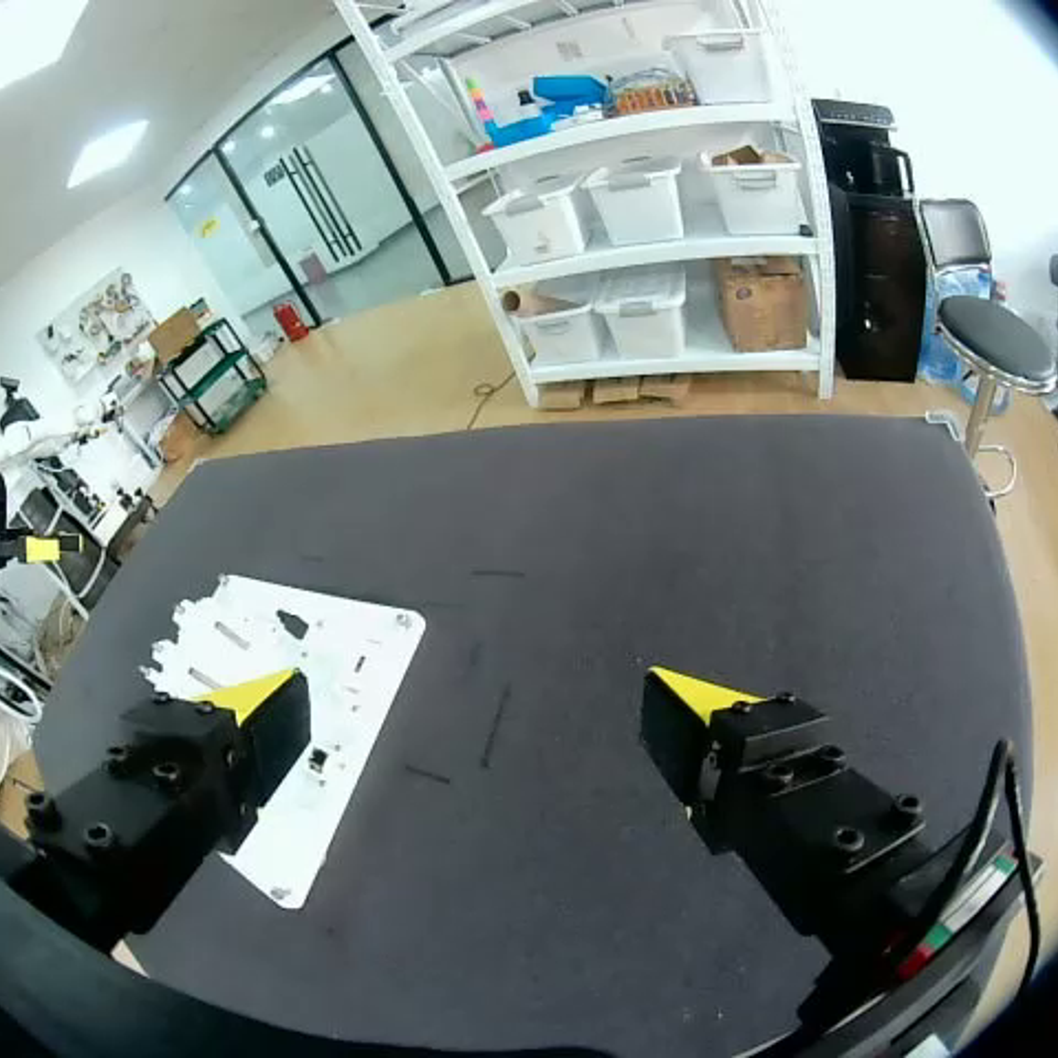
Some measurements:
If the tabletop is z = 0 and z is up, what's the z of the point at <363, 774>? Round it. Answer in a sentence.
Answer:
Relative to the tabletop, the height of the point at <363, 774> is 0 cm.
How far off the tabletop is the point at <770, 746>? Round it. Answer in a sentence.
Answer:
Relative to the tabletop, the height of the point at <770, 746> is 19 cm.
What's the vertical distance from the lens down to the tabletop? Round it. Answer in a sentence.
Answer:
The lens's height over the tabletop is 28 cm.
